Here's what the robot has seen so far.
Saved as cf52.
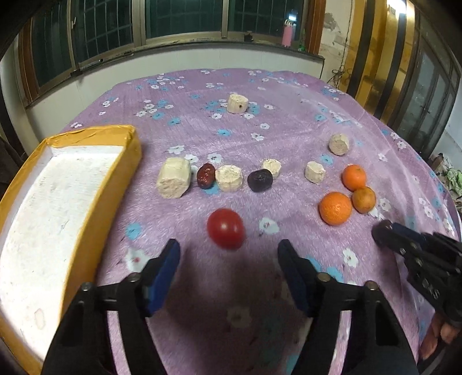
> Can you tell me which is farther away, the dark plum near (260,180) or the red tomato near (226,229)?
dark plum
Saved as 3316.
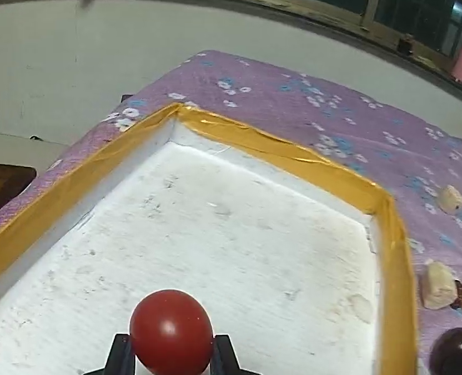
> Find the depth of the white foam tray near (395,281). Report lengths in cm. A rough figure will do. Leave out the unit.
22
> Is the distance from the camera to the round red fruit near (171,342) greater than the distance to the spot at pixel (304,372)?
Nope.
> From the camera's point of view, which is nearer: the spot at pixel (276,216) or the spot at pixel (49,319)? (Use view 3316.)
spot at pixel (49,319)
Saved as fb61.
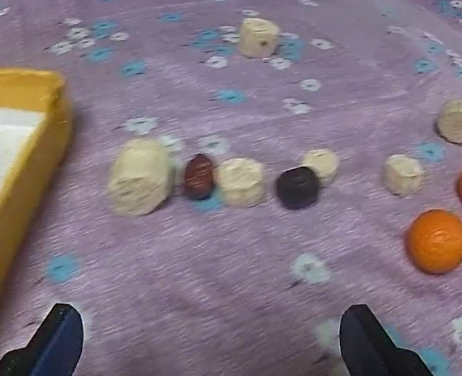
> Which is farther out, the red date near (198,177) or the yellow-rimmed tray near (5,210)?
red date
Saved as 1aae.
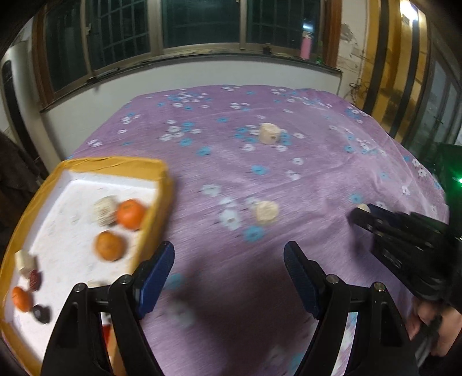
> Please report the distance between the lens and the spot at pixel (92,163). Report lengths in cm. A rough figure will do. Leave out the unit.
20
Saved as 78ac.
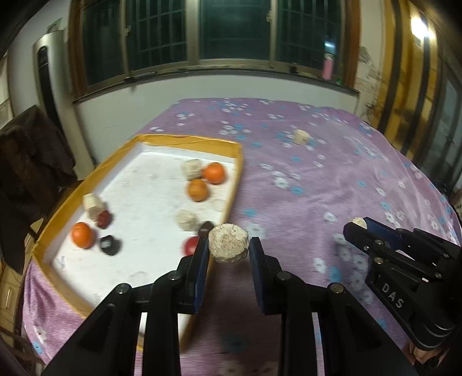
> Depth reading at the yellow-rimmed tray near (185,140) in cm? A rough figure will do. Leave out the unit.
31
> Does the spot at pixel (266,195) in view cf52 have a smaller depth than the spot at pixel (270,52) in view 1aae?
Yep.
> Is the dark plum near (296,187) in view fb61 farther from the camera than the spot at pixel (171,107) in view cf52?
Nope.
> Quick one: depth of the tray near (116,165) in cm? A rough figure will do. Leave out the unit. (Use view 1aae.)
20
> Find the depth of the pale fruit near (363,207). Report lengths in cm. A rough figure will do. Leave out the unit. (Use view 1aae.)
16
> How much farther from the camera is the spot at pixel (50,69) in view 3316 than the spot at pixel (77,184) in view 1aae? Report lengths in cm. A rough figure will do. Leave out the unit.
118
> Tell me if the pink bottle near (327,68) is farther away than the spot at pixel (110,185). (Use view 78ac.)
Yep.
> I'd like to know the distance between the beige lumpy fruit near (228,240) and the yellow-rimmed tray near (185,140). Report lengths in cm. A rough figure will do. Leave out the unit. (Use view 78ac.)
25
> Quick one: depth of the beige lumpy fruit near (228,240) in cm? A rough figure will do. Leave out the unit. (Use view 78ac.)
12
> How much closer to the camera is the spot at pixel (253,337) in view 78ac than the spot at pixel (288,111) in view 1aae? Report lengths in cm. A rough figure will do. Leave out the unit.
27
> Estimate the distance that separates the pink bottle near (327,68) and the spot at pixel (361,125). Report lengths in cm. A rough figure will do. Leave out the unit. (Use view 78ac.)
82
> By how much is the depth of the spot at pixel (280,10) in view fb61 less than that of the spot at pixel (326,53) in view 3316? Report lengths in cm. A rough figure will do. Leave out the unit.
80
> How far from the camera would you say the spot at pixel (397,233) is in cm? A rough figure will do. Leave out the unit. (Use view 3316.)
25
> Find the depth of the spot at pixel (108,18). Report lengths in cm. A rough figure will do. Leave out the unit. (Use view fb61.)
41
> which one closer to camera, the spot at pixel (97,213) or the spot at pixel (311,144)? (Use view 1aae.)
spot at pixel (97,213)
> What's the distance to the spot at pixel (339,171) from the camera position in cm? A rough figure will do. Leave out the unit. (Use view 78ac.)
31
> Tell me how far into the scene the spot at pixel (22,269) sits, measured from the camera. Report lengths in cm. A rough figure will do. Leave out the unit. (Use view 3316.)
16
